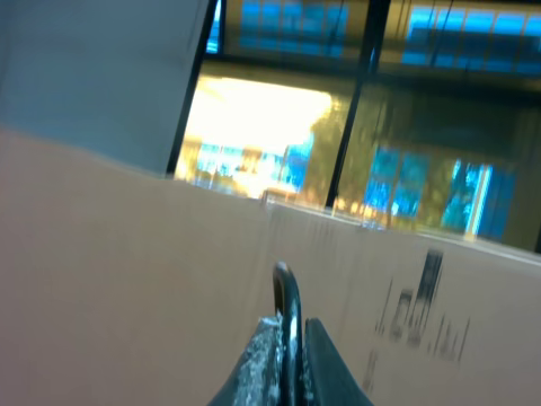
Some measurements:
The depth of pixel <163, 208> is 2.0 feet.
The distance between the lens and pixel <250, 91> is 8.7 feet.
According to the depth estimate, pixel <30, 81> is 10.0 feet from the camera.
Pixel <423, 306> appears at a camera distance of 1.5 feet.
